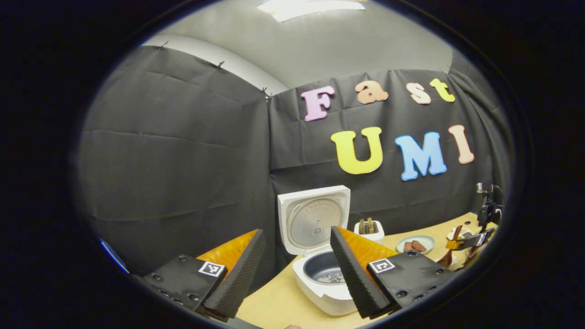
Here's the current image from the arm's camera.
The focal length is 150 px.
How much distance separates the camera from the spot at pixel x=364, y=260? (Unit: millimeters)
Somewhere near 73 millimeters.

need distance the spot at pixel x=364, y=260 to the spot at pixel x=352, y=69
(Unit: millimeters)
It comes to 2968 millimeters.

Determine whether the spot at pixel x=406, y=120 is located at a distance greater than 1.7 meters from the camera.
no

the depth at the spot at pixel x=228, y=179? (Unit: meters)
Roughly 0.852 meters.

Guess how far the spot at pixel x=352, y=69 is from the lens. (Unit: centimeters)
About 196.1 centimeters.

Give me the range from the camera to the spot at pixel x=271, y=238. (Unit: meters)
The spot at pixel x=271, y=238 sits about 1.009 meters away.

